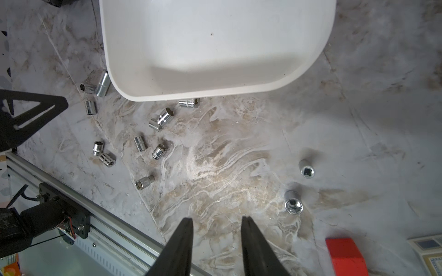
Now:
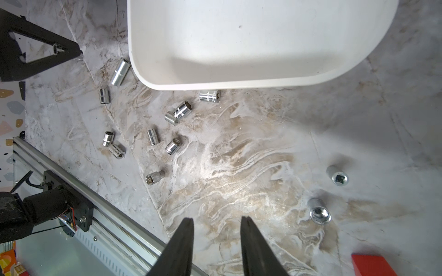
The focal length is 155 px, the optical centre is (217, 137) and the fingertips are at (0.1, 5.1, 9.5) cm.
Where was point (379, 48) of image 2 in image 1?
[336, 49]
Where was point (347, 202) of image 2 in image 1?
[319, 192]
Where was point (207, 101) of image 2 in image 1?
[187, 107]
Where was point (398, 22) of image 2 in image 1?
[350, 24]
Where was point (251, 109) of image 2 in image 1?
[228, 111]
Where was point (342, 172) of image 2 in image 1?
[309, 166]
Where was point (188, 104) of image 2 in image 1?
[169, 111]
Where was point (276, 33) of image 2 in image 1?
[244, 38]
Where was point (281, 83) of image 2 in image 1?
[251, 90]
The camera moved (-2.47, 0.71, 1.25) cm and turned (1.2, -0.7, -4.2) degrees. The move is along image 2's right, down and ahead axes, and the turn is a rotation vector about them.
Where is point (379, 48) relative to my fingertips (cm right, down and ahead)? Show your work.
In image 1: (336, 49)
Lens distortion: small
With the camera's turn undone = (336, 49) rotated by (-1.2, 0.7, 4.2) degrees = (344, 61)
Shift in x = 344 − 379 = -35 px
Pixels from centre = 344 − 217 = 127 px
Depth = (focal length × move right − pixels from centre × move ahead) ÷ shift = (155 × (-2.47) − 127 × 1.25) ÷ (-35) = (-382.85 − 158.75) ÷ (-35) = -541.6 ÷ (-35) = 15.5 cm
Right of the camera ≈ 16.3 cm
Down from the camera ≈ -8.3 cm
Offset = (right, down, depth) − fingertips = (16.3, -8.3, 15.5) − (0.1, 5.1, 9.5) = (16.2, -13.4, 6.0) cm
Between the fingers? no
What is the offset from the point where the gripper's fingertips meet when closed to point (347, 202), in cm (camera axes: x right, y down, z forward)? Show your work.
In image 1: (319, 192)
Lens distortion: small
With the camera's turn undone = (319, 192) rotated by (-1.2, 0.7, 4.2) degrees = (318, 204)
Shift in x = 318 − 347 = -29 px
Pixels from centre = 318 − 217 = 101 px
Depth = (focal length × move right − pixels from centre × move ahead) ÷ shift = (155 × (-2.47) − 101 × 1.25) ÷ (-29) = (-382.85 − 126.25) ÷ (-29) = -509.1 ÷ (-29) = 17.6 cm
Right of the camera ≈ 14.8 cm
Down from the camera ≈ 7.0 cm
Offset = (right, down, depth) − fingertips = (14.8, 7.0, 17.6) − (0.1, 5.1, 9.5) = (14.7, 1.9, 8.1) cm
Between the fingers? no
